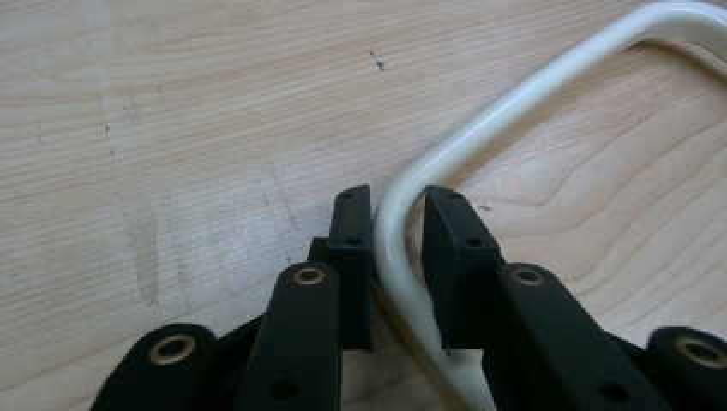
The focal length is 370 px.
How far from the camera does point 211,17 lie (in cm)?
14.8

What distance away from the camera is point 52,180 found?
11.9 cm

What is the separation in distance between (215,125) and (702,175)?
0.166 m

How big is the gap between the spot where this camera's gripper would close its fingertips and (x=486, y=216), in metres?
0.029

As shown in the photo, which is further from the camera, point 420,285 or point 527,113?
point 527,113

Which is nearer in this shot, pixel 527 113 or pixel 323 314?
pixel 323 314

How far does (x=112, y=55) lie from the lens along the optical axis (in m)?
0.140

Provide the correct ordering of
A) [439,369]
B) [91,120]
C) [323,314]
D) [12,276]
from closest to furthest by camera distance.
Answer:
[323,314]
[439,369]
[12,276]
[91,120]

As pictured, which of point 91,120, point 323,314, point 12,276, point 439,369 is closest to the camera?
point 323,314

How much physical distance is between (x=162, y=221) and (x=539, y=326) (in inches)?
4.19

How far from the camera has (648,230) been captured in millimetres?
116

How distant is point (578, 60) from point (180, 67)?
0.145 m

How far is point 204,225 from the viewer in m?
0.114

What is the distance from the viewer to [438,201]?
88 millimetres

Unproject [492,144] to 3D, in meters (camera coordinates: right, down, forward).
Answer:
(0.044, -0.021, 0.127)

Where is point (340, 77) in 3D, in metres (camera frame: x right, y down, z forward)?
(-0.009, -0.047, 0.137)

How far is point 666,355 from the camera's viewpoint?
0.054 meters

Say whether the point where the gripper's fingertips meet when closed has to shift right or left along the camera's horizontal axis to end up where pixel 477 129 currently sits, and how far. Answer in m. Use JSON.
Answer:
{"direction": "right", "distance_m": 0.028}

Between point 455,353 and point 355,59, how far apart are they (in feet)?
0.357

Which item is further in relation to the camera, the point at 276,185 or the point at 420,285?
the point at 276,185

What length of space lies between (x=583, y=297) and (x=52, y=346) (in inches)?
5.84

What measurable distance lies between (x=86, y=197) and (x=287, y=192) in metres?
0.063

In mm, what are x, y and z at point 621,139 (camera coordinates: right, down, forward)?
(90, -23, 130)

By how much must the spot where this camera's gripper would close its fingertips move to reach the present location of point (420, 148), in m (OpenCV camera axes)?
(0.010, -0.027, 0.013)

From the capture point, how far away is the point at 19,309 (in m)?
0.103

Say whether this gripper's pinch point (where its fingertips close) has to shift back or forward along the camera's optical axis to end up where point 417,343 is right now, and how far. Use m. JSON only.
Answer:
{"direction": "back", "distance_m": 0.026}

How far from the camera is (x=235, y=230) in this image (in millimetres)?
113
